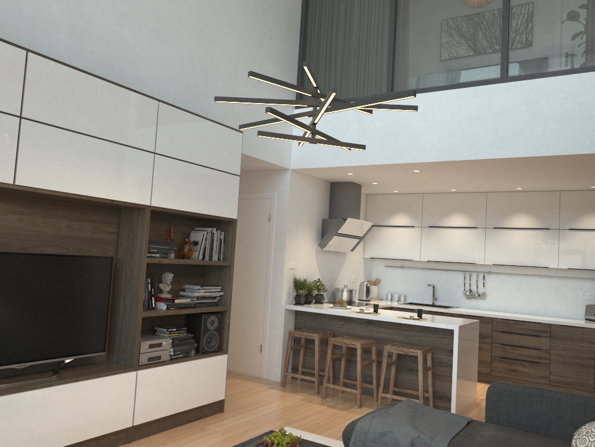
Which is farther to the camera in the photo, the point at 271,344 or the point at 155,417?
the point at 271,344

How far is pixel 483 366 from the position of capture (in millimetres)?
6330

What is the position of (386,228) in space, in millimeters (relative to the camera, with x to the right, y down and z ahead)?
(1284, 72, 7468)

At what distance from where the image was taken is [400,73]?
5.36m

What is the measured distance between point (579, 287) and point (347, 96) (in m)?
3.71

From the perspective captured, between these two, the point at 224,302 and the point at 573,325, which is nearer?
the point at 224,302

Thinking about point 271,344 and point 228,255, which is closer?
point 228,255

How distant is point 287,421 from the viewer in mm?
4357

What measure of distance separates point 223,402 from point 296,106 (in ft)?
11.0

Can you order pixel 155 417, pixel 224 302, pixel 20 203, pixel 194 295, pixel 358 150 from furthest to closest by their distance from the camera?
pixel 358 150 → pixel 224 302 → pixel 194 295 → pixel 155 417 → pixel 20 203

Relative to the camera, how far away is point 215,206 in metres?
4.36

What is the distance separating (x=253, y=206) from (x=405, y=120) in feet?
6.74

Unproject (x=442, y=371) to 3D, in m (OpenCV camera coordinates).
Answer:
(1.41, 1.44, 5.02)

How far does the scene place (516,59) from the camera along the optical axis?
4.75 m

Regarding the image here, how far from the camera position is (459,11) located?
200 inches

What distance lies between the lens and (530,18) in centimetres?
472

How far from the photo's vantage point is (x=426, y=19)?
5.26 metres

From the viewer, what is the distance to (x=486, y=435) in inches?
118

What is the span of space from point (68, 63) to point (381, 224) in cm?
497

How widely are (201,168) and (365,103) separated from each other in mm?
2030

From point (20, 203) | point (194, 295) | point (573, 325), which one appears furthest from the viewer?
point (573, 325)

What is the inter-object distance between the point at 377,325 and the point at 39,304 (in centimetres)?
333

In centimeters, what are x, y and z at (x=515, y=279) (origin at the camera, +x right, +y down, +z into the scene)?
(287, 74, 677)
